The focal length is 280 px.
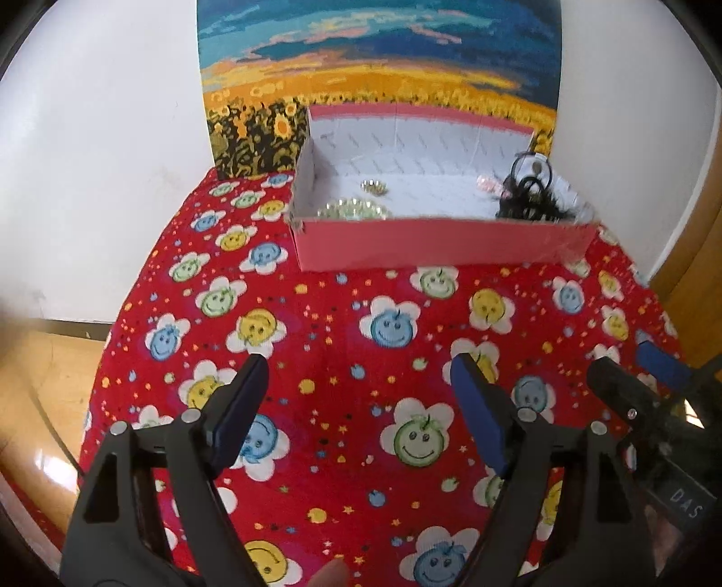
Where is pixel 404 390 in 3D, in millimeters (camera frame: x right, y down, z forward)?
(27, 57, 145)

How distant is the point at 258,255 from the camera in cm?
21.9

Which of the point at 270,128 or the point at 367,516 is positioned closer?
the point at 367,516

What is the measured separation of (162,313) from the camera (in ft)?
0.582

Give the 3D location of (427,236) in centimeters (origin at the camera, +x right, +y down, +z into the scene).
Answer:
(4.7, -3.4, 18.0)

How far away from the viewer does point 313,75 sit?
25.1 centimetres

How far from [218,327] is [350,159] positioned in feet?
0.762

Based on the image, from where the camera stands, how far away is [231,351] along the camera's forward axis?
0.525 ft

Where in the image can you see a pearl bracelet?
[354, 210]

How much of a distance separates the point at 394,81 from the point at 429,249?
9.03 inches

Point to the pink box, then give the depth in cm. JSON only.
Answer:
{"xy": [442, 246], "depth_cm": 18.8}

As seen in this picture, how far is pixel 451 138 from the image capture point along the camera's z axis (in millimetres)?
276

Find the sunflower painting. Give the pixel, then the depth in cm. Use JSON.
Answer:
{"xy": [379, 59], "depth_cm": 24.1}

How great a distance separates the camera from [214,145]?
0.972 feet

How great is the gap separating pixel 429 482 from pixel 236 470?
3.91 inches

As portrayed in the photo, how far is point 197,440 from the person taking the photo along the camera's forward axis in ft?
0.199

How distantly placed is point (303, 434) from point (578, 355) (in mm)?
192

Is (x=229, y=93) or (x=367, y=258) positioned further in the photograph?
(x=229, y=93)

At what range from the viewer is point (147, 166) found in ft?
1.127

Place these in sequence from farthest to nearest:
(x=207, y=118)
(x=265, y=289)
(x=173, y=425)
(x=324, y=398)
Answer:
(x=207, y=118), (x=265, y=289), (x=324, y=398), (x=173, y=425)

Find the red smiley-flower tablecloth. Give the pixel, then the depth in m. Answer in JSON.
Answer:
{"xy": [343, 316], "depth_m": 0.179}
